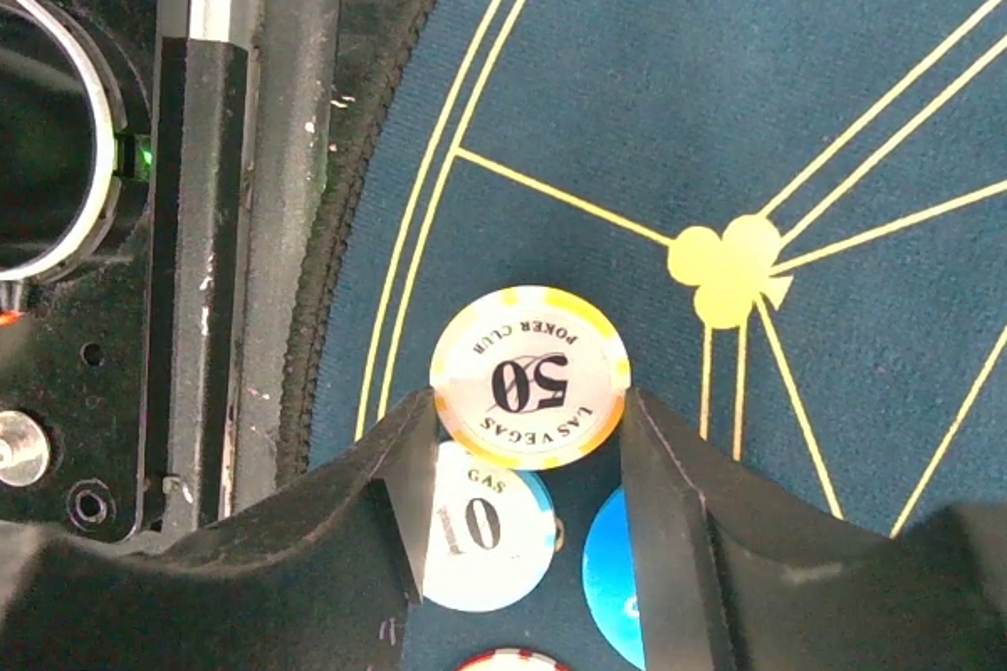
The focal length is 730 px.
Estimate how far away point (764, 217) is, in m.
0.15
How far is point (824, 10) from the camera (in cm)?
14.2
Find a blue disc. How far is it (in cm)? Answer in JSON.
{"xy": [606, 567], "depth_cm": 15.7}
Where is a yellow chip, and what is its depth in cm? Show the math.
Location: (527, 358)
Edge pixels: (430, 378), (630, 378)
Apparent size = 630 - 430 = 200 px
Physical size ≈ 4.0 cm
Distance from the camera = focal length × physical size / apparent size = 730 × 4.0 / 200 = 14.6 cm
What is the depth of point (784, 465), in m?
0.15
